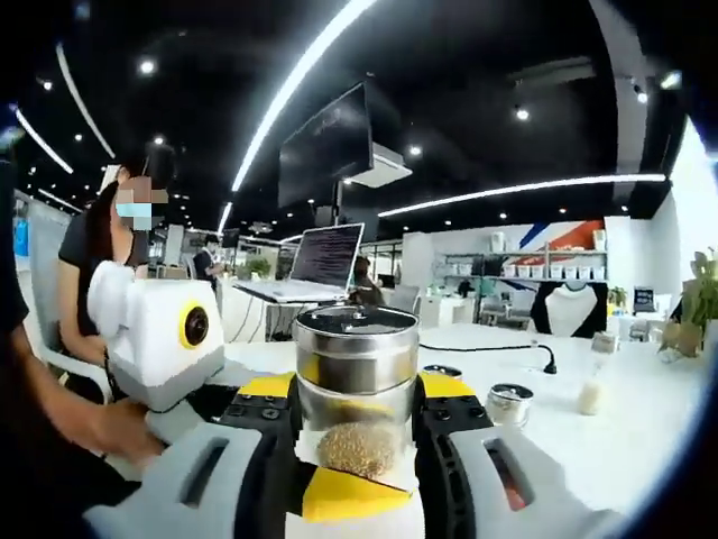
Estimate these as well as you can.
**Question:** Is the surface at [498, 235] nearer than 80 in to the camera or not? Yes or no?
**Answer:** No

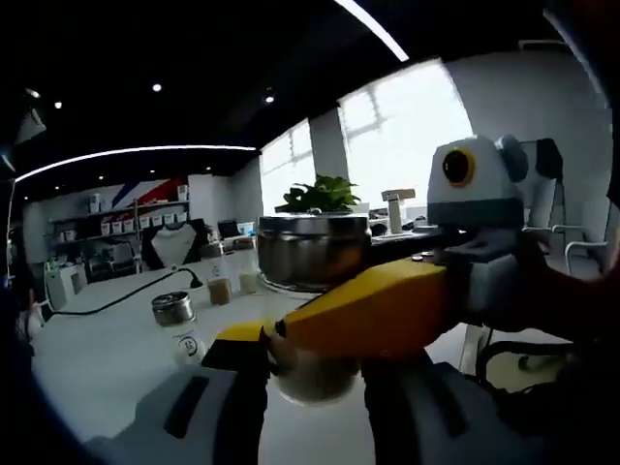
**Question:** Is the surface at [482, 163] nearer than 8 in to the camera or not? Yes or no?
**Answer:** Yes

